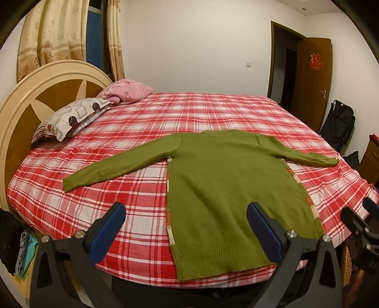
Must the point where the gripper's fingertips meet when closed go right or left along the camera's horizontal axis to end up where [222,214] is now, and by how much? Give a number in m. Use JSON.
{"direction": "right", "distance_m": 0.077}

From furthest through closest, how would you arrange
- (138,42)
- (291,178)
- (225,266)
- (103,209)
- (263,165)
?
1. (138,42)
2. (263,165)
3. (291,178)
4. (103,209)
5. (225,266)

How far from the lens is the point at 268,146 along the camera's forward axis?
0.49 meters

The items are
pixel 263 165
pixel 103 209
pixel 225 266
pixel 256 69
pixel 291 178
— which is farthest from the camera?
pixel 256 69

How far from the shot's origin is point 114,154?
0.47m

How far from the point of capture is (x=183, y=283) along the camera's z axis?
19.0cm

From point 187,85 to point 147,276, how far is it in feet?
7.18

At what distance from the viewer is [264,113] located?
0.89 m

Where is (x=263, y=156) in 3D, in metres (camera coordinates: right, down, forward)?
(0.260, -0.016, 0.433)

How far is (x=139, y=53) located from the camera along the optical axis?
153.6 cm

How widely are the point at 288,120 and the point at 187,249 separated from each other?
1.02 m

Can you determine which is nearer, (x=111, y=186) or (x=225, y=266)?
(x=225, y=266)

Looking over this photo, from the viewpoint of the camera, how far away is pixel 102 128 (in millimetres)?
676

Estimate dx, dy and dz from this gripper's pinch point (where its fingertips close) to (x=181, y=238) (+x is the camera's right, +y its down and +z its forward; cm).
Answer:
(-0.6, 11.2, 11.6)

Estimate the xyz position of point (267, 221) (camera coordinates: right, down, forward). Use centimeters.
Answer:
(5.4, 3.9, 7.8)

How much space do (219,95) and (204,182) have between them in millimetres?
1222

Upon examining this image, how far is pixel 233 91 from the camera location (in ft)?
6.61

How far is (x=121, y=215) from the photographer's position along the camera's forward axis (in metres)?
0.10

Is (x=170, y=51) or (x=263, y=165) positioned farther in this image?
(x=170, y=51)

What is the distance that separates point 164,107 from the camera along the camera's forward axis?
3.048 feet

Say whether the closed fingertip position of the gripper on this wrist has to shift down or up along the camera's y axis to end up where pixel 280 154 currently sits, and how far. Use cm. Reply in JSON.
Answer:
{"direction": "up", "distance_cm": 6.1}

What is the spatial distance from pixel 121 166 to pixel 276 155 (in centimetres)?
50.2

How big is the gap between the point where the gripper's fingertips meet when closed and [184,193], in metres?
0.20

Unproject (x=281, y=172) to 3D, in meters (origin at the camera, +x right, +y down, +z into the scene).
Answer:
(0.290, 0.032, 0.365)

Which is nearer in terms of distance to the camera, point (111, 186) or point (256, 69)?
point (111, 186)

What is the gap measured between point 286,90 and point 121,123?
4278mm

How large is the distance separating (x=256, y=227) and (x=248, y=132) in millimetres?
558
